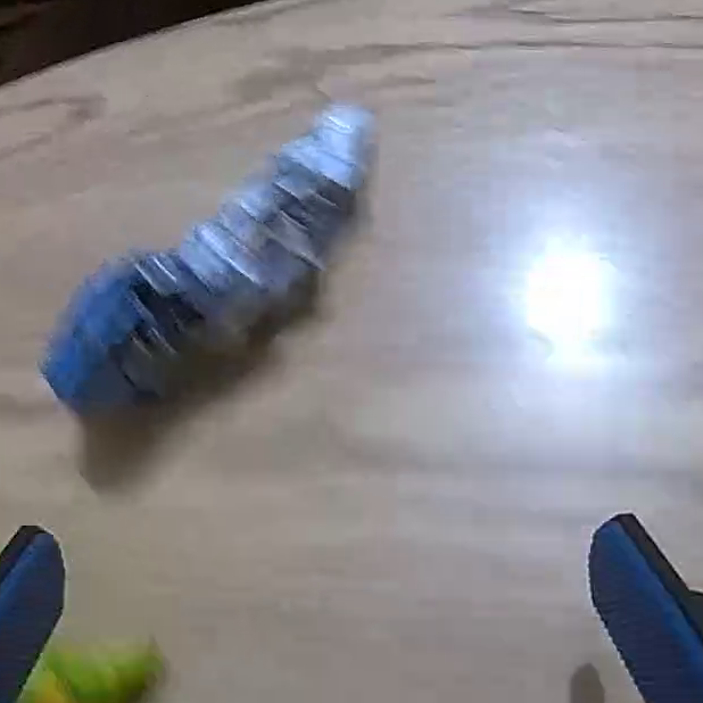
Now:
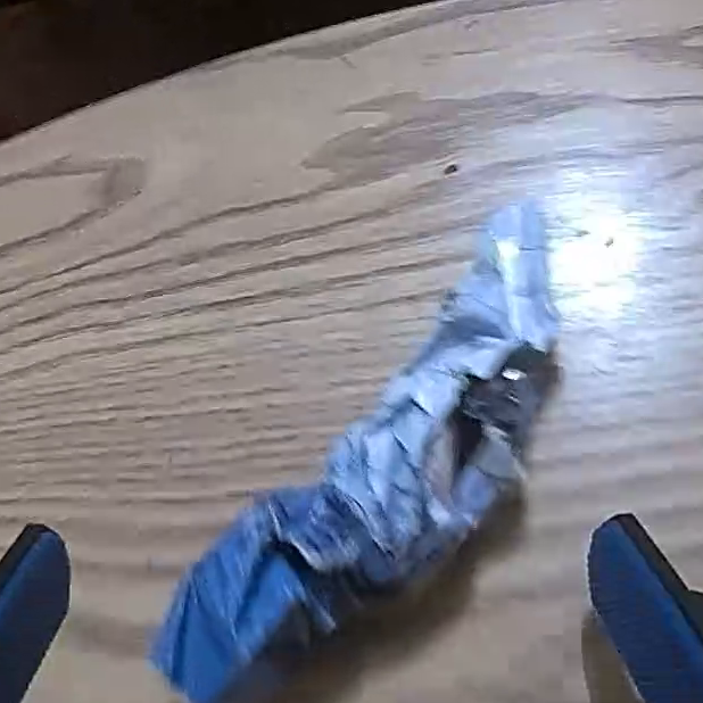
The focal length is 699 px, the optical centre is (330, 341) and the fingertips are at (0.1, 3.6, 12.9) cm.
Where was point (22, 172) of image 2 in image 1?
[21, 105]
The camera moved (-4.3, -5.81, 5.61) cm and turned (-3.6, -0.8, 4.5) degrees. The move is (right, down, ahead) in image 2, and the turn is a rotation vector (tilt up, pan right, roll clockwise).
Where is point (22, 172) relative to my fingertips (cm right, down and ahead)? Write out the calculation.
In image 1: (21, 105)
Lens distortion: too large to triangulate
Depth by eye ≈ 25.3 cm
Right of the camera ≈ -12.3 cm
Down from the camera ≈ -6.7 cm
Offset = (right, down, depth) - fingertips = (-12.3, -6.7, 25.3) - (0.1, 3.6, 12.9) = (-12.4, -10.3, 12.4) cm
Would closing now pinch that exact spot? no
